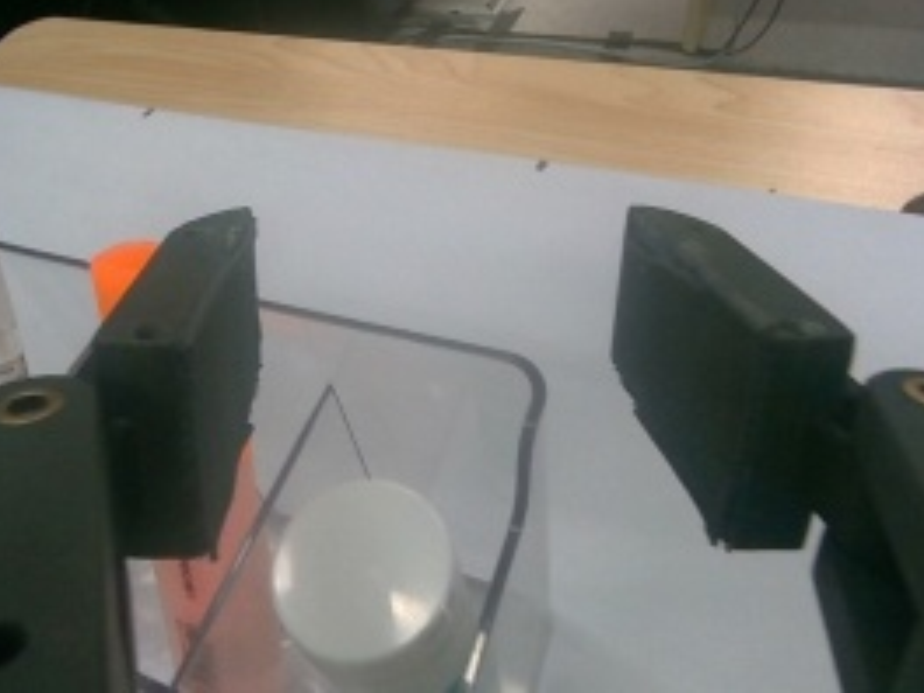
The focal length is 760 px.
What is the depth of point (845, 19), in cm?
147.2
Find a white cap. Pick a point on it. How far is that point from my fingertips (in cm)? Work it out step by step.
Where the fingertips would meet: at (444, 317), depth ≈ 11.2 cm
White cap: at (365, 579), depth ≈ 10.2 cm
Forward = object depth - fingertip depth = 10.2 - 11.2 = -1.0 cm
Right of the fingertips ≈ -1.1 cm
Down from the fingertips ≈ 3.4 cm
Total distance = √(forward² + right² + down²) = √((-1.0)² + (-1.1)² + 3.4²) = 3.7 cm
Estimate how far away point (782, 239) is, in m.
0.255
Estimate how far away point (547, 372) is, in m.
0.236
